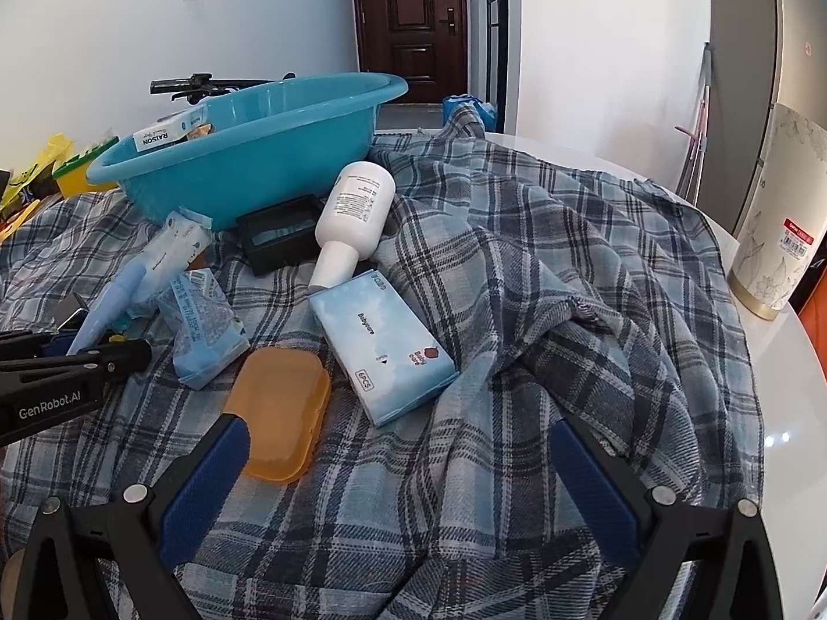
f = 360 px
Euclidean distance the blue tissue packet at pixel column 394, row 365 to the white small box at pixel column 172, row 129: 12.9 inches
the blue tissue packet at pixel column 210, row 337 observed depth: 6.4 inches
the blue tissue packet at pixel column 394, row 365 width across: 1.6 inches
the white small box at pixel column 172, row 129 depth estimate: 10.6 inches
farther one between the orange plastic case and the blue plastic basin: the blue plastic basin
